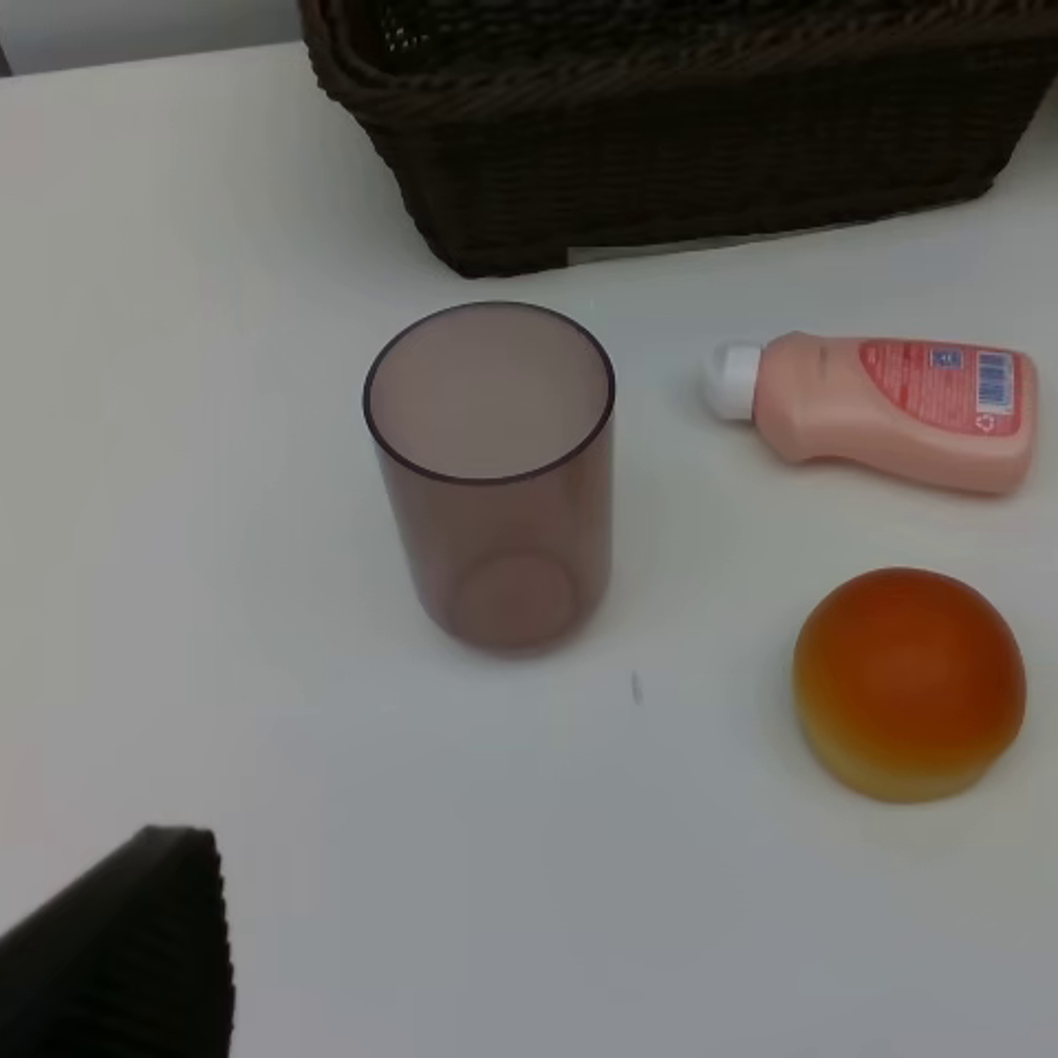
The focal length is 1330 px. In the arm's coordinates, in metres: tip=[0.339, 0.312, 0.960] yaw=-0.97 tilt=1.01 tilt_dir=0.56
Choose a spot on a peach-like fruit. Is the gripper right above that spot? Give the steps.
Peach-like fruit: pixel (911, 682)
Going straight down, the gripper lands: below the image
Error right in the image ≈ 0.092 m
Error up in the image ≈ 0.134 m
Image right, in the arm's axes = (cos(yaw), sin(yaw)) = (cos(-0.97), sin(-0.97)) = (0.565, -0.825)
Image up, in the arm's axes = (-sin(yaw), cos(yaw)) = (0.825, 0.565)
Move = error right × image right + error up × image up = 0.092 × (0.565, -0.825) + 0.134 × (0.825, 0.565) = (0.163, 0.000) m
Target = tip + move = (0.339, 0.312) + (0.163, 0.000) = (0.502, 0.312) m
Length of the move = √(0.163² + 0.000²) = 0.163 m
Lined up (within 0.02 m)? 0.163 ≥ 0.02, so no
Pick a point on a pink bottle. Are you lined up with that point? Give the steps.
Pink bottle: pixel (895, 411)
Going straight down, the gripper lands: below the image
Error right in the image ≈ 0.104 m
Error up in the image ≈ 0.244 m
Image right, in the arm's axes = (cos(yaw), sin(yaw)) = (cos(-0.97), sin(-0.97)) = (0.565, -0.825)
Image up, in the arm's axes = (-sin(yaw), cos(yaw)) = (0.825, 0.565)
Move = error right × image right + error up × image up = 0.104 × (0.565, -0.825) + 0.244 × (0.825, 0.565) = (0.260, 0.052) m
Target = tip + move = (0.339, 0.312) + (0.260, 0.052) = (0.599, 0.364) m
Length of the move = √(0.260² + 0.052²) = 0.265 m
Lined up (within 0.02 m)? 0.265 ≥ 0.02, so no
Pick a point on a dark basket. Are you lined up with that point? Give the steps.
Dark basket: pixel (697, 133)
Going straight down, the gripper lands: below the image
Error right in the image ≈ 0.038 m
Error up in the image ≈ 0.347 m
Image right, in the arm's axes = (cos(yaw), sin(yaw)) = (cos(-0.97), sin(-0.97)) = (0.565, -0.825)
Image up, in the arm's axes = (-sin(yaw), cos(yaw)) = (0.825, 0.565)
Move = error right × image right + error up × image up = 0.038 × (0.565, -0.825) + 0.347 × (0.825, 0.565) = (0.308, 0.165) m
Target = tip + move = (0.339, 0.312) + (0.308, 0.165) = (0.647, 0.477) m
Length of the move = √(0.308² + 0.165²) = 0.349 m
Lined up (within 0.02 m)? 0.349 ≥ 0.02, so no
